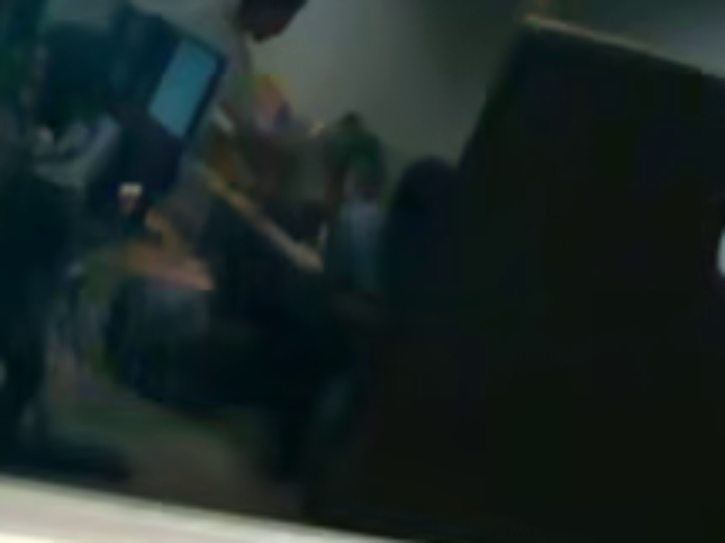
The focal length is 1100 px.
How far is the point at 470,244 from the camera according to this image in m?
0.610

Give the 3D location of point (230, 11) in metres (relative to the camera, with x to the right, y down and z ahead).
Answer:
(-0.062, -0.119, 0.512)

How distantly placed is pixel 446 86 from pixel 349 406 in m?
0.182

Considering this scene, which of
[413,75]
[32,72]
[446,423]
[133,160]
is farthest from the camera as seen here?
[446,423]

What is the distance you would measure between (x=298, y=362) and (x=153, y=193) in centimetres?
12.6

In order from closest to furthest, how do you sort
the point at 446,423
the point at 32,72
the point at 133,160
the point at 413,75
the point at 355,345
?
the point at 32,72 → the point at 133,160 → the point at 413,75 → the point at 355,345 → the point at 446,423

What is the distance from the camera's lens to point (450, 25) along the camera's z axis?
0.560 m

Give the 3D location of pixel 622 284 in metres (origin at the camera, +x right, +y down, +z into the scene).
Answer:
(0.152, 0.009, 0.664)

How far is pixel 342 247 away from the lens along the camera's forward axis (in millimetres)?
578

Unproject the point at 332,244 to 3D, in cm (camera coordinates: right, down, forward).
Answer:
(-1.7, -1.3, 57.5)

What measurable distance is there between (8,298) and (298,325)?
6.02 inches

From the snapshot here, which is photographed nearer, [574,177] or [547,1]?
[547,1]

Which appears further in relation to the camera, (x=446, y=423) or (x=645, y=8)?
(x=446, y=423)

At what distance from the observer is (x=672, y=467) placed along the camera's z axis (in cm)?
74.0

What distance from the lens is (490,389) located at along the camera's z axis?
2.137ft

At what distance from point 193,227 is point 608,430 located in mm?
313

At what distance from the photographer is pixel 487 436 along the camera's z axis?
66.4 centimetres

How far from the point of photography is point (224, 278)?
55.6 cm

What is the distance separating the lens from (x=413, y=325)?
2.015ft

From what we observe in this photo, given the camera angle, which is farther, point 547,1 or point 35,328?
point 547,1

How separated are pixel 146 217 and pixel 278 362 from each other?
0.111 metres

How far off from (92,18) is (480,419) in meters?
0.324

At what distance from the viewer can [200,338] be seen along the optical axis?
56.1 centimetres
